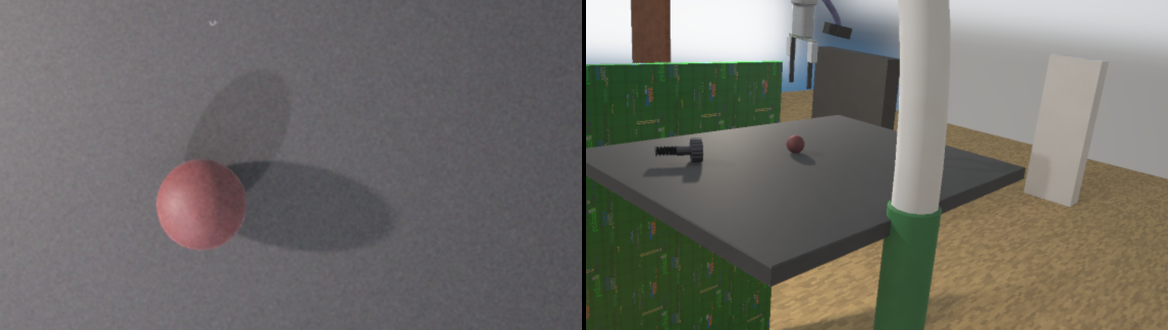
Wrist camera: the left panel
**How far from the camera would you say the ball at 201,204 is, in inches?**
8.7 in.

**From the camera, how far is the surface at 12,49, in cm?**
23.8 cm.

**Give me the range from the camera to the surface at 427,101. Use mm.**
259 mm.

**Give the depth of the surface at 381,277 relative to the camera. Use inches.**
10.9 in.

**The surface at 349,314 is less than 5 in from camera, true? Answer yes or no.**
No.

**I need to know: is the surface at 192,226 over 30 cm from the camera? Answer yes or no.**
No.

